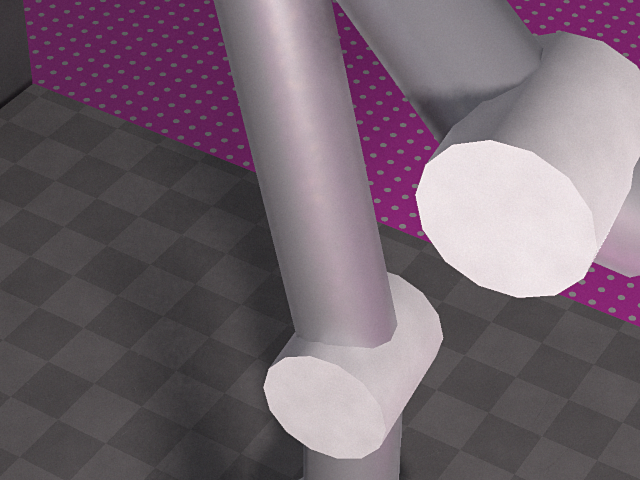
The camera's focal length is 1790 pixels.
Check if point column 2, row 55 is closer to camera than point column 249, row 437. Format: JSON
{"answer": false}
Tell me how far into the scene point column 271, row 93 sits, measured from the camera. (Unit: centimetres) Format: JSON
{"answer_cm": 103}
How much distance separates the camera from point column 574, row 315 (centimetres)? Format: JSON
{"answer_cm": 151}
